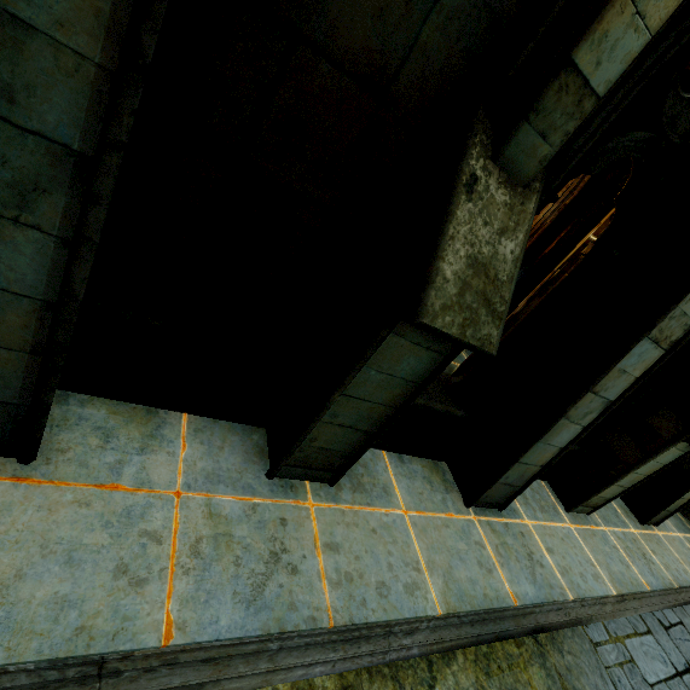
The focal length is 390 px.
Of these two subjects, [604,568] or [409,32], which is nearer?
[409,32]

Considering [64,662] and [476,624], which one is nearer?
[64,662]

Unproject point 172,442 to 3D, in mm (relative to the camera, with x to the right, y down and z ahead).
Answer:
(-1372, 785, 3095)

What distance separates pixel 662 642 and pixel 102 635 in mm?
7121

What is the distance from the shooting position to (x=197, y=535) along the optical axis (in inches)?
105

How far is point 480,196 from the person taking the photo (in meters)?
2.39

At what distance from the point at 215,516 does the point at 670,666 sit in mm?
6424

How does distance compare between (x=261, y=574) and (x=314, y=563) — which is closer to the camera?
(x=261, y=574)

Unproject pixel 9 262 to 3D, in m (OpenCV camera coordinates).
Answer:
(-1.55, -0.37, 1.84)

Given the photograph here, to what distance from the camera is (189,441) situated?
3.19m

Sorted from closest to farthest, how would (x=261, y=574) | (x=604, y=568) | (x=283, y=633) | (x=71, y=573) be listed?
1. (x=71, y=573)
2. (x=283, y=633)
3. (x=261, y=574)
4. (x=604, y=568)

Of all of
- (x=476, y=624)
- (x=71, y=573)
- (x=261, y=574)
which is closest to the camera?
(x=71, y=573)

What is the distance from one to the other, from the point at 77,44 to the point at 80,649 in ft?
8.94

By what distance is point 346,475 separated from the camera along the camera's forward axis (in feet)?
12.7

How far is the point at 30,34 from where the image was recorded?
147 cm

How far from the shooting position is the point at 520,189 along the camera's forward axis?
2.57 meters

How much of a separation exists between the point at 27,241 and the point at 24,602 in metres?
1.80

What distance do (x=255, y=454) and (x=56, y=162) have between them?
8.25 ft

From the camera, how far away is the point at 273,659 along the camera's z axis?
2.53 m

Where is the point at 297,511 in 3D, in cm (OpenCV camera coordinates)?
(-39, 142, 324)

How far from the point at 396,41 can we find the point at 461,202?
0.91 metres

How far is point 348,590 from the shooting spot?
295 cm

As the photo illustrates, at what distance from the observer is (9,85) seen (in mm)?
1523
